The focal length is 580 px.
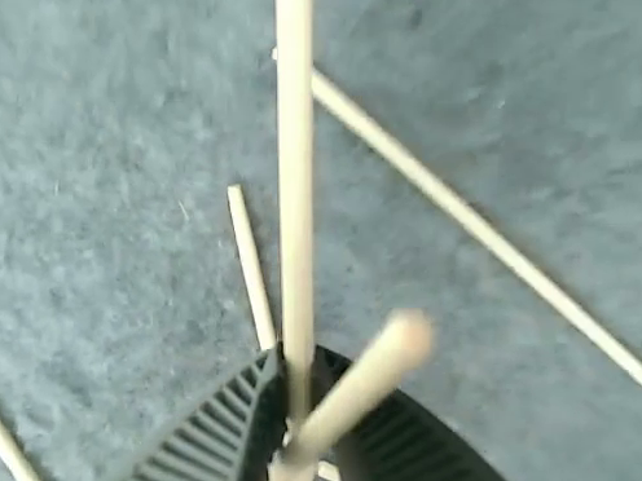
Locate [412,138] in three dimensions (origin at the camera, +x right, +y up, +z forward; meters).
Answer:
(0.031, 0.034, 0.196)

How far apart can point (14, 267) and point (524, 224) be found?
174mm

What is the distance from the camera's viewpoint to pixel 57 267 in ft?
0.648

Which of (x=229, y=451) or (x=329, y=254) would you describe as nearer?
(x=229, y=451)

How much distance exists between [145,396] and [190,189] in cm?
7.6

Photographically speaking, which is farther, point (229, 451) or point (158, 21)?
point (158, 21)

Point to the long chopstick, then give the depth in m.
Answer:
[483, 234], 0.204 m

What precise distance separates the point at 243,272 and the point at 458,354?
8.5cm

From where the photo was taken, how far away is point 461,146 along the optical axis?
0.198m

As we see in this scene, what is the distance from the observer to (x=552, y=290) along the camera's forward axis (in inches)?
8.22

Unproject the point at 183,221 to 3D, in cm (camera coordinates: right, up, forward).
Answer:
(-4.6, 0.6, 19.7)

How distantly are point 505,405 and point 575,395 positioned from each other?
27 mm

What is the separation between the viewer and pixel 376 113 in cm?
19.4

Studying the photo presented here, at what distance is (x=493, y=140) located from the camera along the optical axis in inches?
7.81

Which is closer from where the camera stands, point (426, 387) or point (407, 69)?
point (407, 69)

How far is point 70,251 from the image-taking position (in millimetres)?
197

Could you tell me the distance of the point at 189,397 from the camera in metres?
0.208

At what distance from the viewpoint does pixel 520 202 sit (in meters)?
0.203

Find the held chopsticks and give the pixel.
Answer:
(294, 176)
